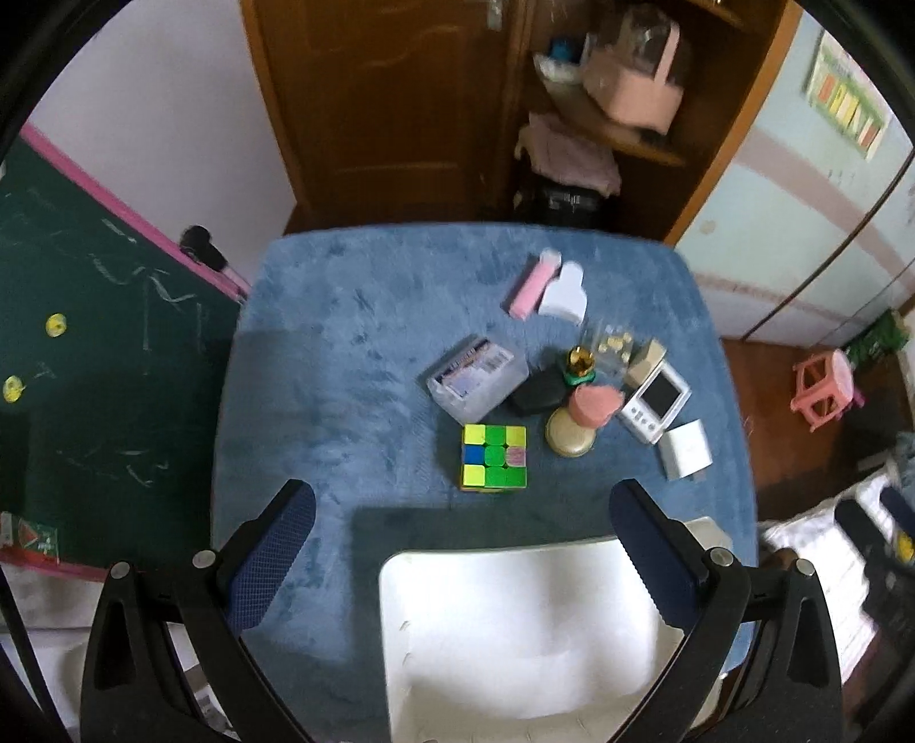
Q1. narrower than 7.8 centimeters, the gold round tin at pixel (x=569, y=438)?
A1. yes

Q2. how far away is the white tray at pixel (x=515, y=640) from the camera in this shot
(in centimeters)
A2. roughly 26.6 centimeters

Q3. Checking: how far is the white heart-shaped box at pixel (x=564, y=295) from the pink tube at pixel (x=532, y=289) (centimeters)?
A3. roughly 3.9 centimeters

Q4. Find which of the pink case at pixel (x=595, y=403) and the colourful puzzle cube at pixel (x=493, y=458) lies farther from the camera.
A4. the pink case

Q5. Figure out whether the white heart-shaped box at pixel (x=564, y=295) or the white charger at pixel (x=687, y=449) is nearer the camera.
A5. the white charger

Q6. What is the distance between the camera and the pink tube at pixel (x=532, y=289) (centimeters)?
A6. roughly 38.4 centimeters

